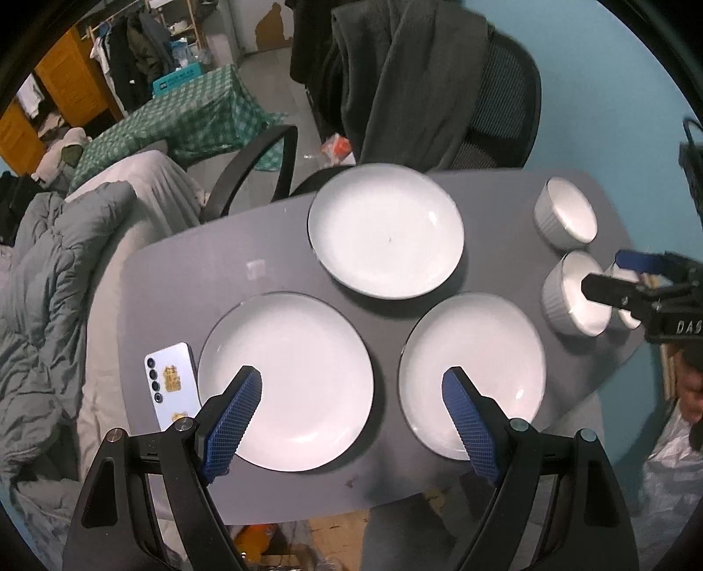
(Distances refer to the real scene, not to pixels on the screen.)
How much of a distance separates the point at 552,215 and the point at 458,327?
0.206 metres

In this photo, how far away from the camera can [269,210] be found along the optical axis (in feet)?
1.025

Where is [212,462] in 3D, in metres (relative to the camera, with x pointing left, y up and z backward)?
(0.044, -0.053, -0.066)

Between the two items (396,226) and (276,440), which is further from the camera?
(396,226)

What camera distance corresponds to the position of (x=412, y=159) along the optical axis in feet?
1.640

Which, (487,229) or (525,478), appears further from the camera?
(487,229)

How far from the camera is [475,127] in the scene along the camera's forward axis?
1.359 ft

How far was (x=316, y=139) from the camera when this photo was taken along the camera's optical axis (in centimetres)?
121.4

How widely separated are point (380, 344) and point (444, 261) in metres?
0.110

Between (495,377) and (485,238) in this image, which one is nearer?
(495,377)

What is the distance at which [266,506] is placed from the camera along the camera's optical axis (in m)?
0.208

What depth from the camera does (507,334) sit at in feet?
0.851

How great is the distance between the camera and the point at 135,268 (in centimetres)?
28.1

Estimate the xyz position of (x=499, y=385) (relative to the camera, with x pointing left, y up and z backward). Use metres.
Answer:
(-0.162, -0.098, -0.251)

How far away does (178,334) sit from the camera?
0.260m

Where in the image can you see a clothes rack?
(131, 48)

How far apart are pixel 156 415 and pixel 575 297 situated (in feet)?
1.801

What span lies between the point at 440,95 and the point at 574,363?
1.580 ft
